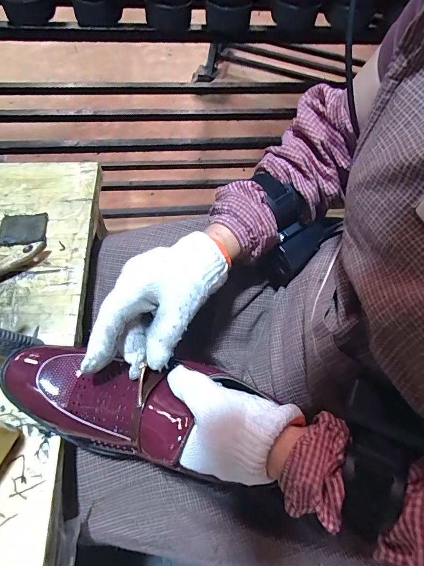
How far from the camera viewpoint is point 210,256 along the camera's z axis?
0.317m

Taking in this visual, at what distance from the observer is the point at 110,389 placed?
0.299 meters

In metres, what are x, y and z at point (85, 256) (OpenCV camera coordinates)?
(-0.157, -0.033, 0.415)

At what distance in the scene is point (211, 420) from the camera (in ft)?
0.850

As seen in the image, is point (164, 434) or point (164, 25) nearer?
point (164, 434)

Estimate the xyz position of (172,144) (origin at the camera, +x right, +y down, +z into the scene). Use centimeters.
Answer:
(-9.0, -30.8, 74.7)

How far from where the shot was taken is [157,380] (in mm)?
301

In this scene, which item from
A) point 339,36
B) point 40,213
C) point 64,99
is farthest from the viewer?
point 64,99

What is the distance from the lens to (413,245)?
204 mm

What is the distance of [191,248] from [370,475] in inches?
8.81

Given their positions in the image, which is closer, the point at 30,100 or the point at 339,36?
the point at 339,36

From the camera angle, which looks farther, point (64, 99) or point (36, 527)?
point (64, 99)

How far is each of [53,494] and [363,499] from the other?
0.257 meters

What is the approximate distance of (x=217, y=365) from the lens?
41.7 centimetres

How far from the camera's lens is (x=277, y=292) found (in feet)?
1.371

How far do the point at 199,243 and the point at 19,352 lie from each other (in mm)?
201

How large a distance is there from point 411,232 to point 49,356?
313 mm

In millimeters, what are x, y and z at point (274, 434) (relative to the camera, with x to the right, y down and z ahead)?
(43, 106, 244)

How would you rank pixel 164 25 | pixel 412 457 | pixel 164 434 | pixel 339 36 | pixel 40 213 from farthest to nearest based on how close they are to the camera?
pixel 339 36 > pixel 164 25 > pixel 40 213 > pixel 164 434 > pixel 412 457

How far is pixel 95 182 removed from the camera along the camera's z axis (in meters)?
0.475

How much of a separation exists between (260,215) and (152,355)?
6.64 inches

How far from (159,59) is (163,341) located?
1.605m

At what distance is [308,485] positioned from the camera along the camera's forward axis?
0.727 ft
